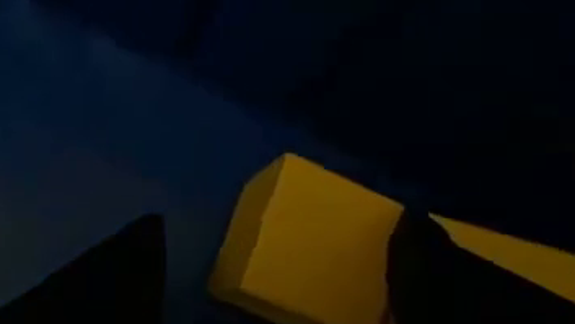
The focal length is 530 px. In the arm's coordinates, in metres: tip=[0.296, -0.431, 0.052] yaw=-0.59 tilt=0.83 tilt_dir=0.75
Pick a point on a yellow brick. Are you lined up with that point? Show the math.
Yellow brick: at (310, 248)
Going straight down, the gripper lands at: (274, 241)
Gap right in the picture ~ 0.004 m
Gap up in the picture ~ -0.004 m
Picture right, in the arm's axes = (cos(yaw), sin(yaw)) = (cos(-0.59), sin(-0.59)) = (0.831, -0.556)
Picture up, in the arm's axes = (-sin(yaw), cos(yaw)) = (0.556, 0.831)
Move = gap right * picture right + gap up * picture up = 0.004 * (0.831, -0.556) + (-0.004) * (0.556, 0.831) = (0.001, -0.006) m
Goal = tip + move = (0.296, -0.431) + (0.001, -0.006) = (0.297, -0.437) m
Distance to move = sqrt(0.001**2 + (-0.006)**2) = 0.006 m
Lined up (within 0.02 m)? 0.006 < 0.02, so yes
